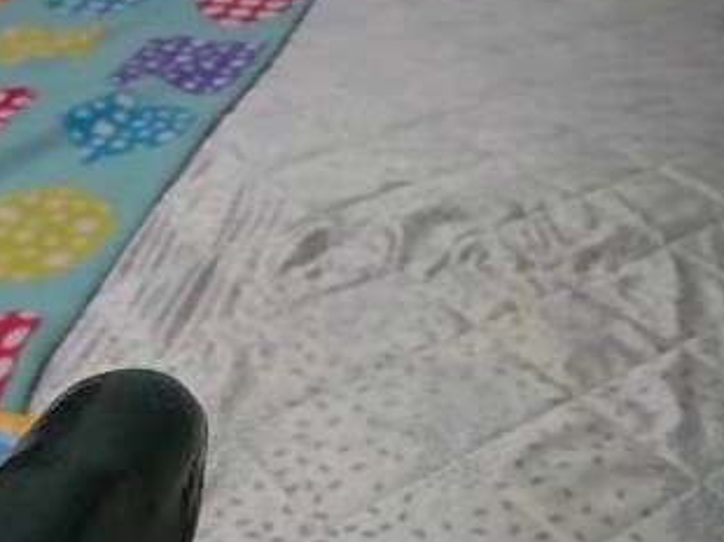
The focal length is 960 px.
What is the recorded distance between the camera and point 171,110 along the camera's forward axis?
3.216 ft

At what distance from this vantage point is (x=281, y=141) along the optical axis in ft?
3.086

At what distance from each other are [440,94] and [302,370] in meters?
0.470

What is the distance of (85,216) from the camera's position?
816mm

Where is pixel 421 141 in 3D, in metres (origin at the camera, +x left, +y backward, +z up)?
(-0.059, -0.939, 0.124)

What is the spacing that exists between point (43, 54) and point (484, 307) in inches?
24.55

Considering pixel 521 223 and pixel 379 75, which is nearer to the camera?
pixel 521 223

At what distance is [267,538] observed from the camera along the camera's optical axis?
53.4 cm

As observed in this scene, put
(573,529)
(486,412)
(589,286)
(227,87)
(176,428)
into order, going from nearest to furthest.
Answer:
1. (176,428)
2. (573,529)
3. (486,412)
4. (589,286)
5. (227,87)

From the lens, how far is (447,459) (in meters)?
0.583

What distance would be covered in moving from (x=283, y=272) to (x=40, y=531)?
0.689 metres

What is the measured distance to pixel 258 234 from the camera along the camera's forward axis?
0.801 m

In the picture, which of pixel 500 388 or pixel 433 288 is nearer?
pixel 500 388

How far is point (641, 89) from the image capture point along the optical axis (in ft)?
3.448

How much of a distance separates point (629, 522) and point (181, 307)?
36.3cm

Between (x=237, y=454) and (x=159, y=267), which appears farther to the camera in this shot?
(x=159, y=267)

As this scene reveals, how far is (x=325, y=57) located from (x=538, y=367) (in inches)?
22.56

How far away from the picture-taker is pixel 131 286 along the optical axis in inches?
29.19

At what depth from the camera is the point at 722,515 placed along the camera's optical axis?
53.6 centimetres

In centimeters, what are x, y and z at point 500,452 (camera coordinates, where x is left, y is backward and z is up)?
(-8.7, -58.5, -11.4)

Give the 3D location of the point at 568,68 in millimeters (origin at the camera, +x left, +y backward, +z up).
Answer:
(-238, -1099, 229)

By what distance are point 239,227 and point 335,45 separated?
405 mm

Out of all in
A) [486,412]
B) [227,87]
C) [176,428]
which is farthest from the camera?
[227,87]
